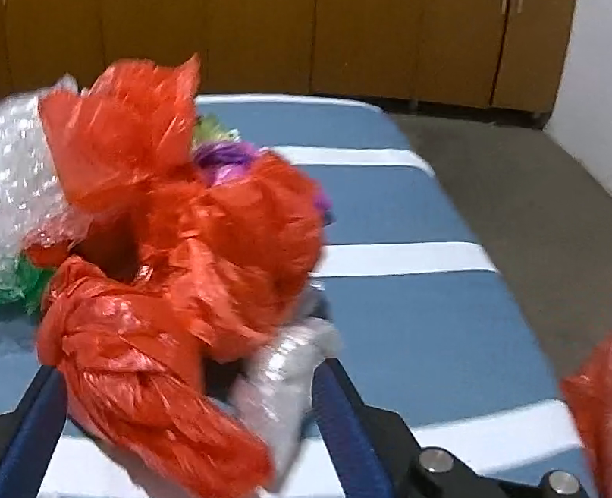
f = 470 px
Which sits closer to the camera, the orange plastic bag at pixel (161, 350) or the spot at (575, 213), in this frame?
the orange plastic bag at pixel (161, 350)
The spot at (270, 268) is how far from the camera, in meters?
about 0.181 m
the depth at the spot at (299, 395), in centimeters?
about 17.0 cm
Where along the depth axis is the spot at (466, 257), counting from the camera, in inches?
about 11.6 in
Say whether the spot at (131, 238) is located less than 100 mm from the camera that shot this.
no
